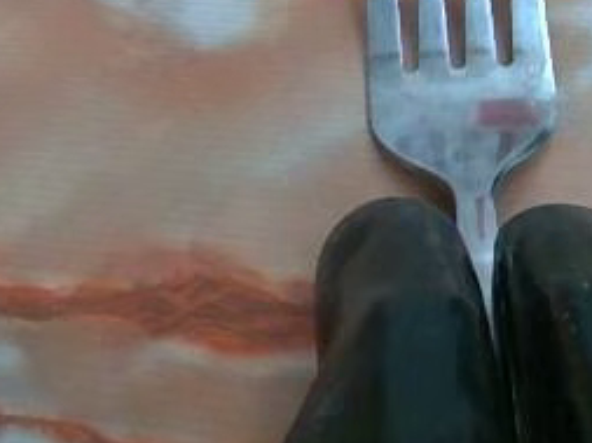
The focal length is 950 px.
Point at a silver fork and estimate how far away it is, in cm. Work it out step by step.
Pixel: (466, 123)
Endpoints: (365, 63), (548, 53)
Apparent size = √((548 − 365)² + (63 − 53)²) = 183 px
Real size ≈ 2.5 cm
Depth = focal length × real size / apparent size = 950 × 2.5 / 183 = 13.0 cm
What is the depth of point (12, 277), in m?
0.12
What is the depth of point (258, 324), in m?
0.11
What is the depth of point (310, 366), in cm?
10.7
